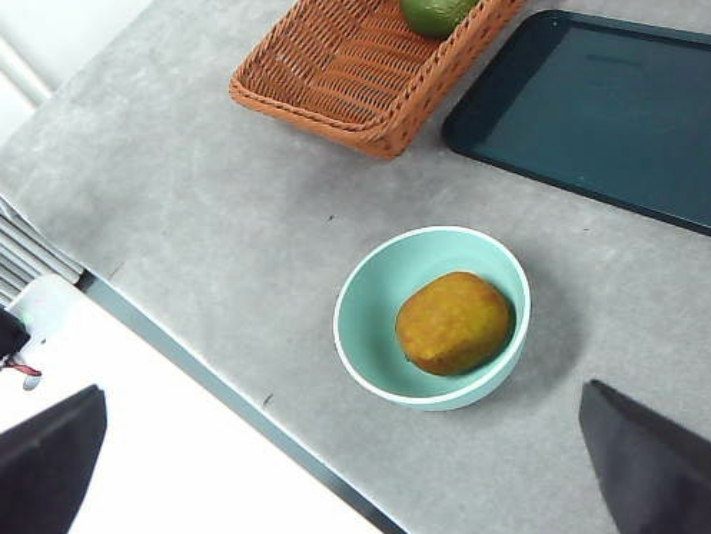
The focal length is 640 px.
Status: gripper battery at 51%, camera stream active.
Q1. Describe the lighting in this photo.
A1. bright, overexposed at the lower left

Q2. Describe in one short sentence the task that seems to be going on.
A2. A gripper seems to be moving fruit into or out of a bowl.

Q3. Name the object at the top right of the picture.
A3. a dark rectangular tray

Q4. What's the distance from my viewpoint to the spot at (365, 83), in centimeters?
A4. ~59.0 cm

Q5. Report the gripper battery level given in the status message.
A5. 51%

Q6. How far are the desk near (233, 222) and the green fruit near (442, 2) from each other, in centimeters?
A6. ~25.9 cm

Q7. Would the green fruit near (442, 2) be more than 20 cm from the camera in this shot? Write 1 for yes and 0 for no.
A7. 1

Q8. If I'm looking through this camera, how far away is the flat dark teal tray near (633, 120), in centimeters?
A8. ~47.0 cm

